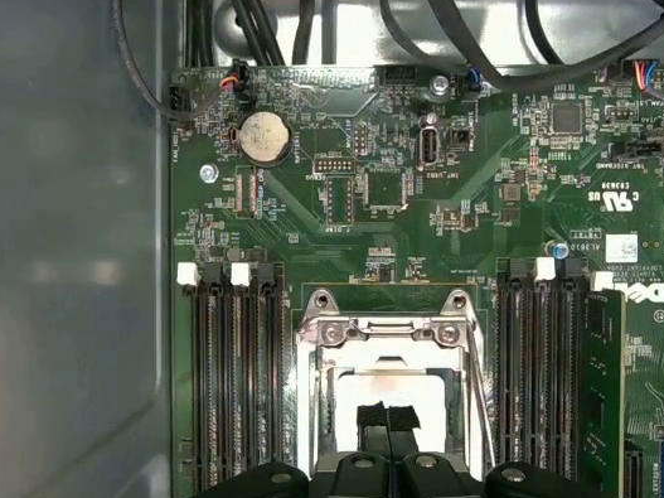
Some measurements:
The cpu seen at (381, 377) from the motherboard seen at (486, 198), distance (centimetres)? 8 cm.
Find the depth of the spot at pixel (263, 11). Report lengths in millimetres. 214 mm.
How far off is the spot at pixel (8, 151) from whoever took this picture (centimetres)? 12 cm.
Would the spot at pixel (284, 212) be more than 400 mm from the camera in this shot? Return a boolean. False
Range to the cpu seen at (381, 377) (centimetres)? 20 cm.
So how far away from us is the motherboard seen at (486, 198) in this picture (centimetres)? 20 cm.
